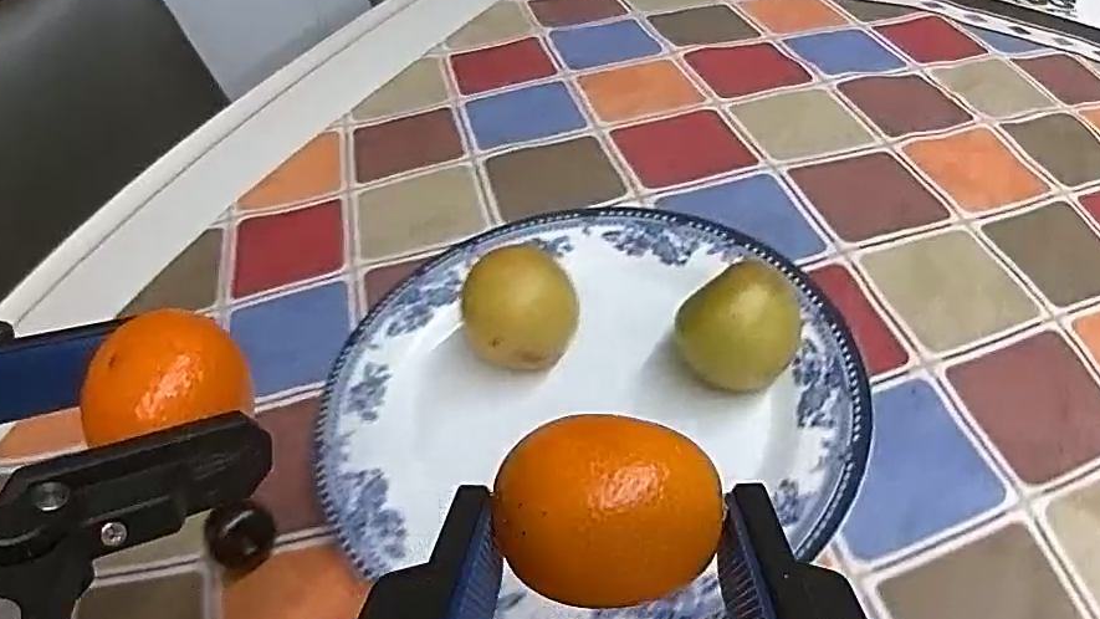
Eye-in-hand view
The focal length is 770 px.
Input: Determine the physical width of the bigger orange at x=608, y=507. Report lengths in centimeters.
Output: 3.4 centimeters
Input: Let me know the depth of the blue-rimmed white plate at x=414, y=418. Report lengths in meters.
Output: 0.303 meters
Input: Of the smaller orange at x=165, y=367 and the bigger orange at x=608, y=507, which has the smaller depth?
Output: the bigger orange
